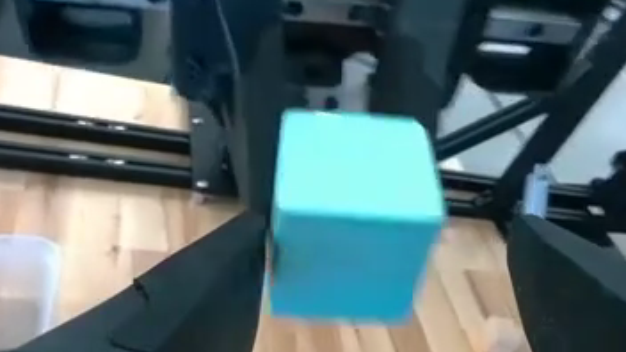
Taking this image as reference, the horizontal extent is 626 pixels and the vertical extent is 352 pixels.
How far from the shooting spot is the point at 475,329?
0.639 meters

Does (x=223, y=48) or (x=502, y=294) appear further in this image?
(x=502, y=294)

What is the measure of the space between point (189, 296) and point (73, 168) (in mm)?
572

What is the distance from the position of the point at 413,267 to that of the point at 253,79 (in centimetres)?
7.8

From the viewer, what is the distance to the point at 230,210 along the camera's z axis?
642mm

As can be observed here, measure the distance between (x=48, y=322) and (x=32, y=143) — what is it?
244mm

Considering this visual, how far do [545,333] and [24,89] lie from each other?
684 millimetres

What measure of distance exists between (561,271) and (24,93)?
2.234 feet

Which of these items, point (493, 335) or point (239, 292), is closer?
point (239, 292)

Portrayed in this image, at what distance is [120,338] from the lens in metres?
0.064

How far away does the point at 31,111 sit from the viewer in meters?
0.622

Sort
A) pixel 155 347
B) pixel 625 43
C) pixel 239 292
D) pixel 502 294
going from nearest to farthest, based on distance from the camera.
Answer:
pixel 155 347
pixel 239 292
pixel 625 43
pixel 502 294

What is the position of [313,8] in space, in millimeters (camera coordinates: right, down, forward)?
(0, -56, 188)

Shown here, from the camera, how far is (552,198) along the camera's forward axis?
873mm

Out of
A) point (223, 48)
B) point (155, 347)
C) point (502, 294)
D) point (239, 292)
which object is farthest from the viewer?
point (502, 294)

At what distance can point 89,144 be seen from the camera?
62.8cm

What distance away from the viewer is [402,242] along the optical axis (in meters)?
0.105

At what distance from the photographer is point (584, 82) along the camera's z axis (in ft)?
2.157

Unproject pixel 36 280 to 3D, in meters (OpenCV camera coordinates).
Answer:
(-0.225, 0.084, 0.488)

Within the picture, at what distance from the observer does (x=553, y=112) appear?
689mm

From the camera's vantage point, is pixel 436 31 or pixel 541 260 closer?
pixel 541 260

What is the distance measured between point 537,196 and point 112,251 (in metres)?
0.531

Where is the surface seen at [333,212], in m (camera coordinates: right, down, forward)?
(0.004, 0.006, 0.101)
